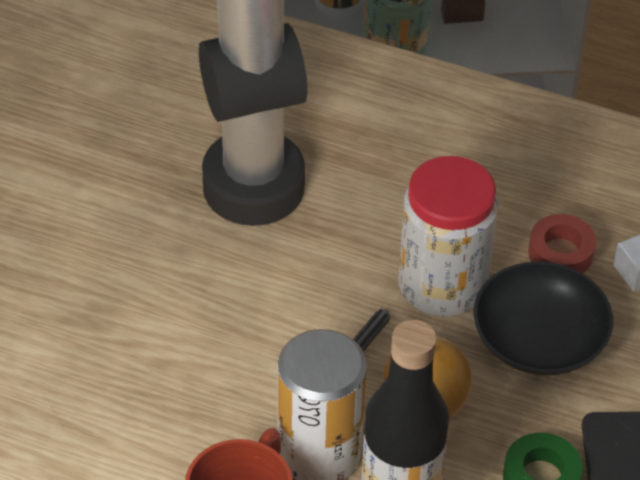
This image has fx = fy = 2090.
Q: Which is closer to where the photo was taken from, the jar at (447,235) or the spot at (569,84)?
A: Should be the jar at (447,235).
Q: Tell me how far into the scene the can at (321,404) sits, measured from the camera. Measure in cm.
A: Depth: 153cm.
Q: Estimate the true distance between the jar at (447,235) and the bowl at (543,318). Measure in cm.
A: It's about 13cm.
Q: distance from camera to the bottle at (407,412), in cm?
A: 146cm from the camera.
Q: At what distance from the camera does the spot at (153,437) appear, in cm?
A: 165cm or so.
